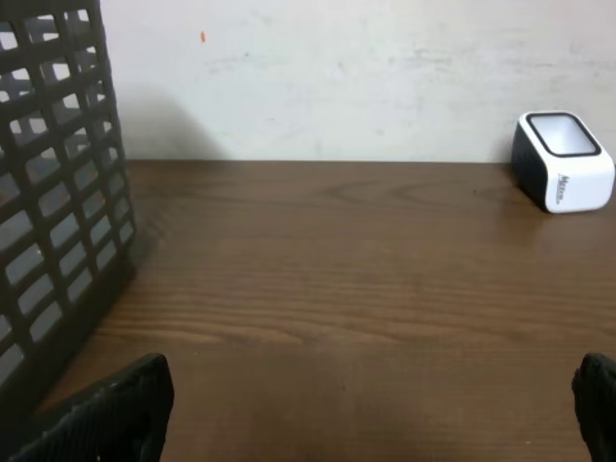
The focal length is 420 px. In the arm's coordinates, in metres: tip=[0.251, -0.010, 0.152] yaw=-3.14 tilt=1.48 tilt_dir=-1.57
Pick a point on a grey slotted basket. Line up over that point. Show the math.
Grey slotted basket: at (46, 225)
Spot straight below the gripper: below the picture
Gap right in the picture ≈ -0.199 m
Gap up in the picture ≈ 0.154 m
Picture right, in the arm's axes = (cos(yaw), sin(yaw)) = (cos(-3.14), sin(-3.14)) = (-1.000, -0.002)
Picture up, in the arm's axes = (-sin(yaw), cos(yaw)) = (0.002, -1.000)
Move = gap right × picture right + gap up × picture up = -0.199 × (-1.000, -0.002) + 0.154 × (0.002, -1.000) = (0.199, -0.154) m
New position = tip + move = (0.251, -0.010) + (0.199, -0.154) = (0.450, -0.164) m
Length of the move = √(0.199² + (-0.154)²) = 0.252 m
Lined up already (within 0.02 m)? 0.252 ≥ 0.02, so no
